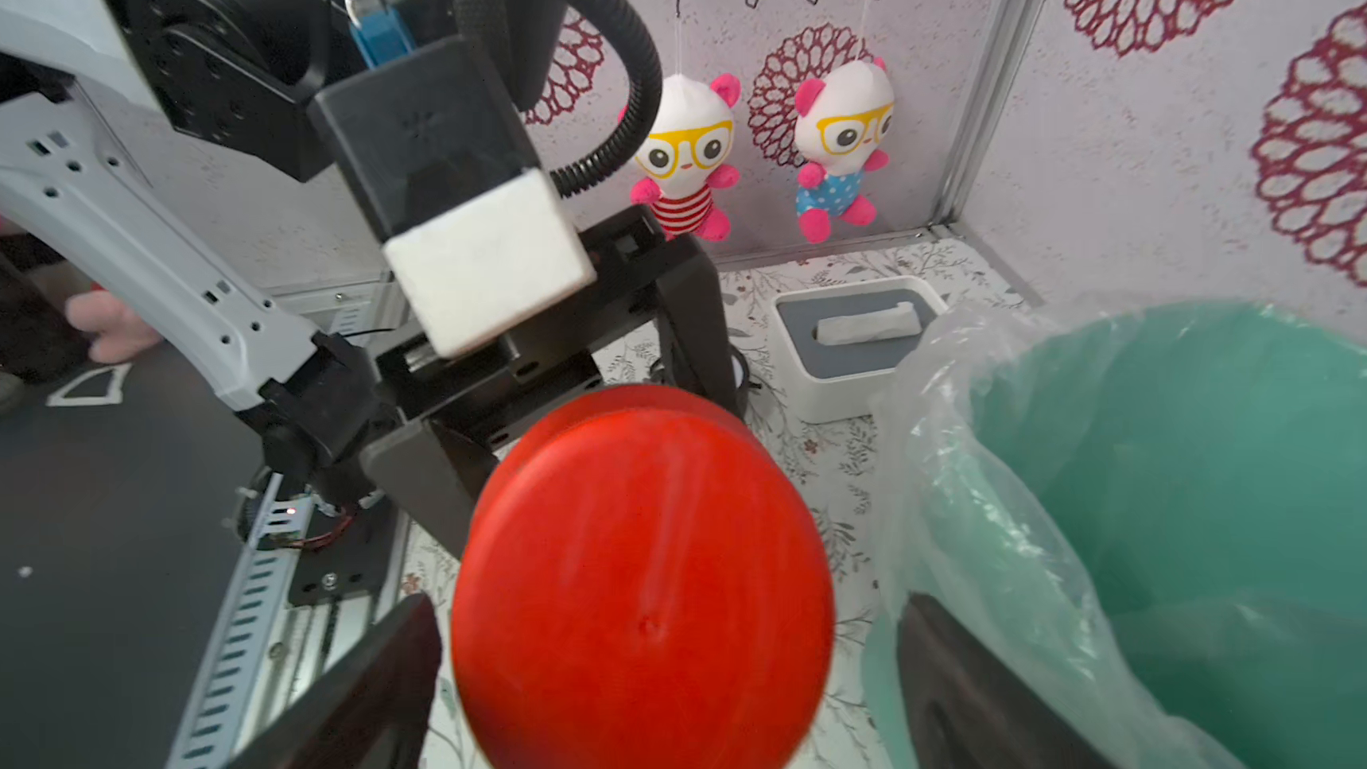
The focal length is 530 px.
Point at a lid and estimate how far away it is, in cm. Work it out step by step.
Location: (646, 591)
Edge pixels: (454, 598), (832, 598)
Apparent span = 832 − 454 = 378 px
Real span ≈ 5.7 cm
Depth = focal length × real span / apparent span = 530 × 5.7 / 378 = 8.0 cm
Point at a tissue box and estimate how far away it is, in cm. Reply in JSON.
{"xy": [831, 379], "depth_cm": 49.9}
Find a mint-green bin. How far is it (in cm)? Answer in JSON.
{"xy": [1160, 485], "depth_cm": 30.7}
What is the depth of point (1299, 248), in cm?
43.4
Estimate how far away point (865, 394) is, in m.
0.515
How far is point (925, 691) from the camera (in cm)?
8.7
